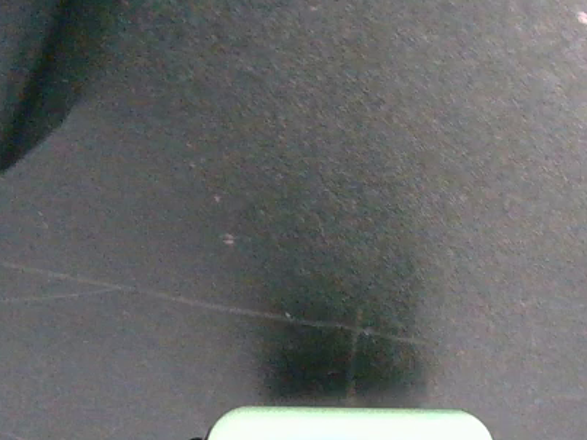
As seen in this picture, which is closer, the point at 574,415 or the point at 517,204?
the point at 517,204

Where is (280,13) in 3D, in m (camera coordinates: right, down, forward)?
(-0.002, -0.029, 0.084)

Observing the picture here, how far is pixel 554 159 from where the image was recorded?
92 millimetres

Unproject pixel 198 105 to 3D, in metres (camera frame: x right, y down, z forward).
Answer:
(-0.014, -0.017, 0.091)

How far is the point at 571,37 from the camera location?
0.083 meters

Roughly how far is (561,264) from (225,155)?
0.063 metres

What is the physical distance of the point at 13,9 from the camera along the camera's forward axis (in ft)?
0.270

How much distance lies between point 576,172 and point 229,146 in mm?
57

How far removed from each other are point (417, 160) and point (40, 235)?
66mm

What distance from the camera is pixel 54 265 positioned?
0.106 metres

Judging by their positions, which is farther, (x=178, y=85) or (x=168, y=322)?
(x=168, y=322)

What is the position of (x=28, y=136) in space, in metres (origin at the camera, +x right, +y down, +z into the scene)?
(-0.041, -0.013, 0.095)

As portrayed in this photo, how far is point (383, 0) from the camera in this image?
83 millimetres

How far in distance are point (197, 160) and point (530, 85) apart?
54 mm

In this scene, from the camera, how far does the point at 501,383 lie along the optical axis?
11.6cm

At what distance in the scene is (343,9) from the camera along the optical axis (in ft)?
0.274

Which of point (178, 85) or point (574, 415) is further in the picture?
point (574, 415)

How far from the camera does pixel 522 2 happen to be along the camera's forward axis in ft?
0.268

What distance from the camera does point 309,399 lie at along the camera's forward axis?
4.71 inches

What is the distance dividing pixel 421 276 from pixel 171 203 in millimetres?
46

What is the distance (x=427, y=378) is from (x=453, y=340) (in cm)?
1.1
